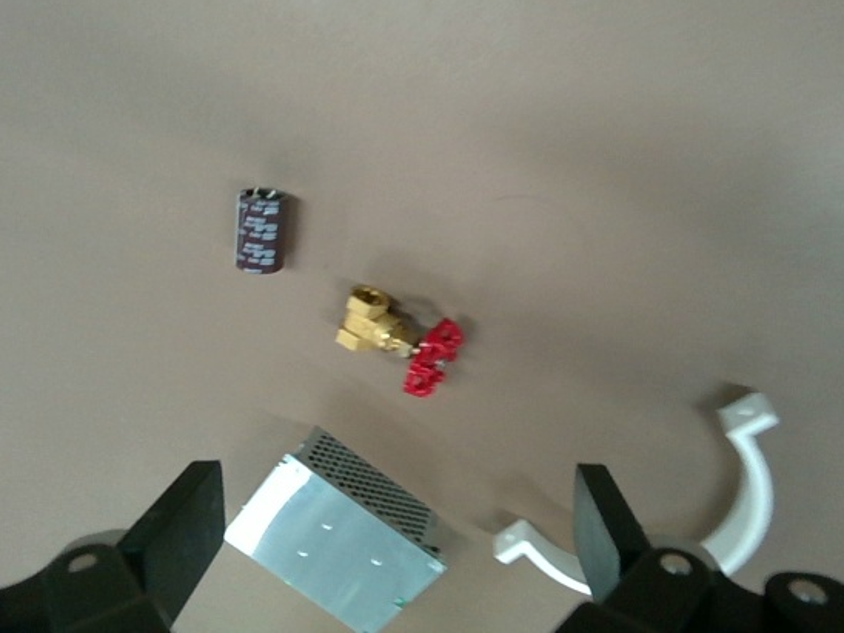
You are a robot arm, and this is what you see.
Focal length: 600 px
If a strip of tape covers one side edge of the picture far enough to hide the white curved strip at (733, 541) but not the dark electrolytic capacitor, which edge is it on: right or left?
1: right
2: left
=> 1
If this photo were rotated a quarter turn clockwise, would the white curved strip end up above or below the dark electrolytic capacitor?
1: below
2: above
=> 1
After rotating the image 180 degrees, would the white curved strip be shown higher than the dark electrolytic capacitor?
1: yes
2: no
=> 1
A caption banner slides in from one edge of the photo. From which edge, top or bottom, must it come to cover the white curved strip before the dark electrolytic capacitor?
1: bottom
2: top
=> 1
